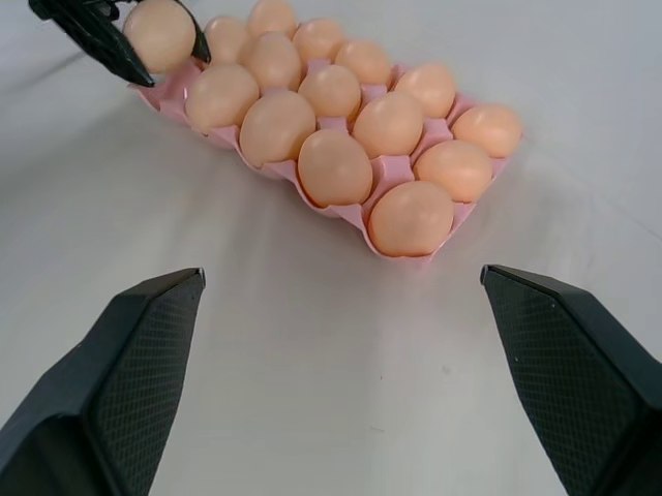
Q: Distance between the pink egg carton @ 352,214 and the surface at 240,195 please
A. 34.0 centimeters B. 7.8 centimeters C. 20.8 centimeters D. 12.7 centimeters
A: B
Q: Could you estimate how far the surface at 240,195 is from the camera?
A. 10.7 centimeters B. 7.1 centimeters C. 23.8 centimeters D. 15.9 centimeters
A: C
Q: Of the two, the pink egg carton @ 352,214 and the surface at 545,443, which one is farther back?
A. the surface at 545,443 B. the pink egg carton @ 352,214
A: B
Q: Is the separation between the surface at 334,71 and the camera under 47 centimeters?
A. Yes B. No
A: A
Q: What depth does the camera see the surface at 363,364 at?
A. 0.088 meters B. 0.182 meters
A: B
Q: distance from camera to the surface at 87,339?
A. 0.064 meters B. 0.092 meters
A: A
